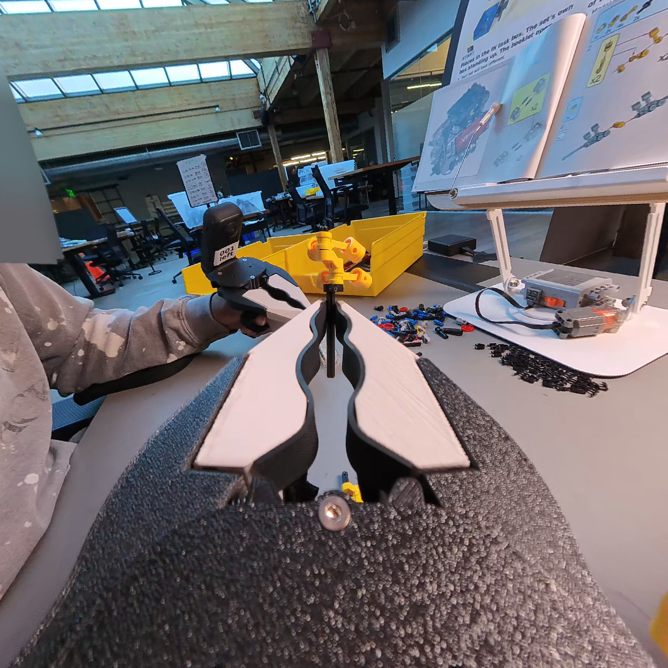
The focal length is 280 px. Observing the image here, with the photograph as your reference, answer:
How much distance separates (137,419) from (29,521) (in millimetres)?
131

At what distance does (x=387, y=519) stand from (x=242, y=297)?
1.091 feet

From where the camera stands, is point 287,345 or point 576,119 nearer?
point 287,345

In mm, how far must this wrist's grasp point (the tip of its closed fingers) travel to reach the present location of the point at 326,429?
156

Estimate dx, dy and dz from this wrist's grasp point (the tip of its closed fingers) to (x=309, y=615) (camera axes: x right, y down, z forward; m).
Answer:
(-0.004, 0.055, -0.112)

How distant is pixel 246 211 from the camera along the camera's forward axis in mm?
2823

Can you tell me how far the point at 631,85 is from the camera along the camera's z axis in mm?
213

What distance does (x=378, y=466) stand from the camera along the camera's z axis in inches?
2.75

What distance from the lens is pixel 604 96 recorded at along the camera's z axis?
0.743ft

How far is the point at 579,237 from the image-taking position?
6.300ft

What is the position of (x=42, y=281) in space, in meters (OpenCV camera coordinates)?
(-0.375, -0.067, 0.361)

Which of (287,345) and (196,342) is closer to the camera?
(287,345)

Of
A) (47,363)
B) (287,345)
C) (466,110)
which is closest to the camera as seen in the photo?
(287,345)

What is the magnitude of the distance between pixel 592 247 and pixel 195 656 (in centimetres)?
281.7

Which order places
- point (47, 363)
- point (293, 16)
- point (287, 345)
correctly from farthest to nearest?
point (293, 16), point (47, 363), point (287, 345)

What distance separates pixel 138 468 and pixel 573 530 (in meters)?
0.225

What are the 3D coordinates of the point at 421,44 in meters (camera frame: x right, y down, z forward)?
(1.284, -4.274, 4.130)

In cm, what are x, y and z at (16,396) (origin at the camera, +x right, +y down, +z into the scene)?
(-29.7, 5.8, 26.2)

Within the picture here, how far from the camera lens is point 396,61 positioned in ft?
15.217

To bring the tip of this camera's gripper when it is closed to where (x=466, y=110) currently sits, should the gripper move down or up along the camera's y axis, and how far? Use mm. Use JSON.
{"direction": "up", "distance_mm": 259}

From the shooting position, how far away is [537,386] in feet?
0.858

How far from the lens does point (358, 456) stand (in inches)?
2.94

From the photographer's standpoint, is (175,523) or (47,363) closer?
(175,523)

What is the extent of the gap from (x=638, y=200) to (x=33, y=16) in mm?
6106

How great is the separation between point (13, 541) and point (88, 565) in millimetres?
274

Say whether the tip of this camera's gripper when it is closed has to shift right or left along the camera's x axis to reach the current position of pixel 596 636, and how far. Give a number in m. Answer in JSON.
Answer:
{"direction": "right", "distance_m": 0.039}

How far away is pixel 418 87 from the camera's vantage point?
4.942m
